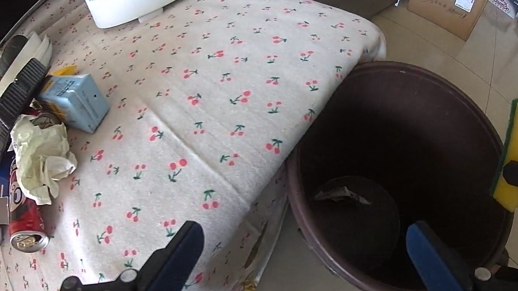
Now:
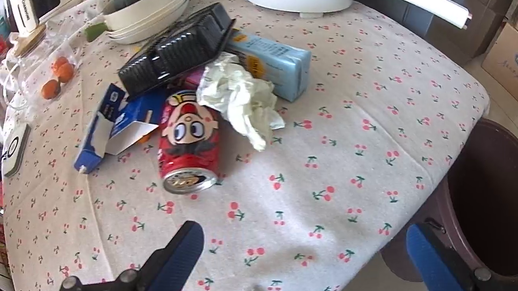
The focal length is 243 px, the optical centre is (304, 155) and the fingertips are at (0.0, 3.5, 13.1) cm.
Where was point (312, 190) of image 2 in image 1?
[96, 233]
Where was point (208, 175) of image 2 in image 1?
[38, 233]
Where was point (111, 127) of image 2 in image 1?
out of view
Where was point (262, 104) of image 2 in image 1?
[42, 157]
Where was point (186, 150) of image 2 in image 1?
[16, 216]
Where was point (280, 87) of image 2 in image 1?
[75, 123]
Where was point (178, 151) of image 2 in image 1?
[12, 218]
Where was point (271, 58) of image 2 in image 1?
[57, 100]
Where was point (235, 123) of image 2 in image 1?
[22, 186]
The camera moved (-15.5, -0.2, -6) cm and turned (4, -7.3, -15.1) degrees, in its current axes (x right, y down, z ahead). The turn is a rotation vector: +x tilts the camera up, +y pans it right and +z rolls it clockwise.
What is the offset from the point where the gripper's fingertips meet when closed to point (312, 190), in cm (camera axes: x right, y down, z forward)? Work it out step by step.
Same point in image 1: (96, 233)
Lens distortion: too large to triangulate
Depth ≈ 19.9 cm
Right of the camera = (x - centre x) * depth / focal length = (312 - 304) * 19.9 / 243 = 0.7 cm
Down from the camera = (y - centre y) * depth / focal length = (190 - 155) * 19.9 / 243 = 2.9 cm
Offset = (right, down, depth) - fingertips = (0.7, 2.9, 19.9) - (0.0, 3.5, 13.1) = (0.7, -0.6, 6.8) cm
Is that point where the fingertips would close? no
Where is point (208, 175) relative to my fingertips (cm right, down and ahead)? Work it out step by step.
Same point in image 1: (38, 233)
Lens distortion: too large to triangulate
Depth ≈ 18.5 cm
Right of the camera ≈ -7.7 cm
Down from the camera ≈ 1.6 cm
Offset = (right, down, depth) - fingertips = (-7.7, 1.6, 18.5) - (0.0, 3.5, 13.1) = (-7.7, -1.9, 5.4) cm
Is that point where the fingertips would close? no
